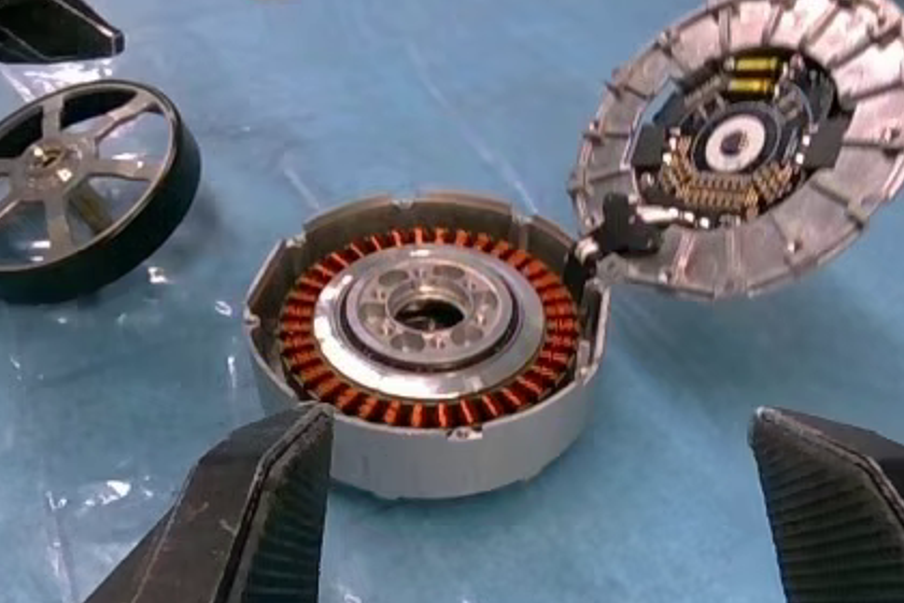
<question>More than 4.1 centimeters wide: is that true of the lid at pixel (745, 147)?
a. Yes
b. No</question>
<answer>a. Yes</answer>
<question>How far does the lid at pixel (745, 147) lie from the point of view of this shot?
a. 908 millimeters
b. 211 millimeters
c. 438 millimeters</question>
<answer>b. 211 millimeters</answer>
